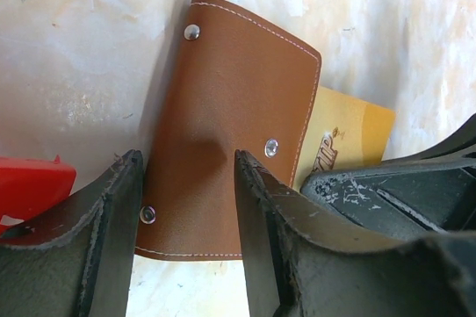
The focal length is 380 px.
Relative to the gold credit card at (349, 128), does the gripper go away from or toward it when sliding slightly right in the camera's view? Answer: toward
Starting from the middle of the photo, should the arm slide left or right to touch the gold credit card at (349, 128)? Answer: right
